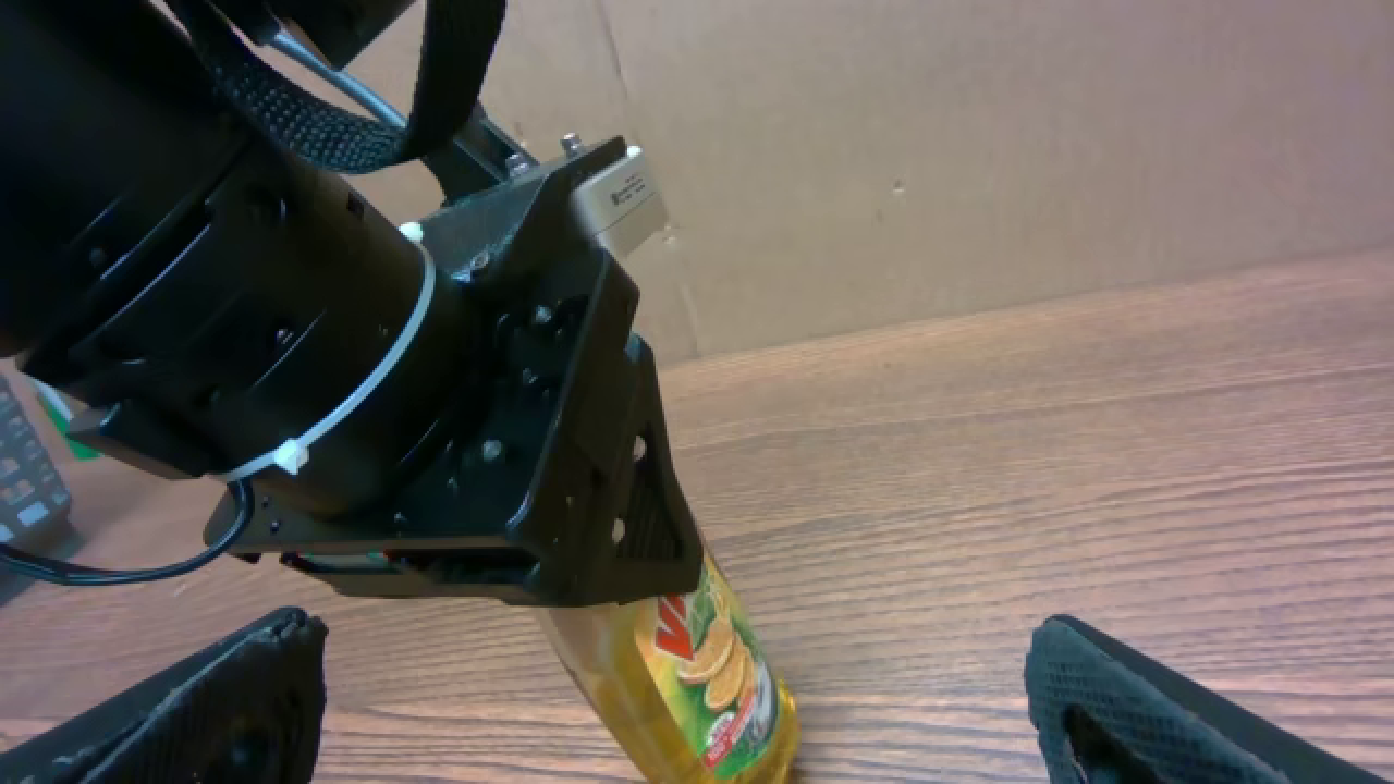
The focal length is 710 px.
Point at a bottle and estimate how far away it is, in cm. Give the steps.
Location: (685, 689)
Edges: (608, 724), (757, 642)
Size in pixels = sqrt((757 - 608)^2 + (724 - 642)^2) = 170 px
Actual size: about 5.3 cm
Depth = focal length * actual size / size in pixels = 710 * 5.3 / 170 = 22.1 cm
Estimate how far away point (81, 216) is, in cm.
9.1
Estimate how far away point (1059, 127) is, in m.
0.506
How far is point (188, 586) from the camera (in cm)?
52.0
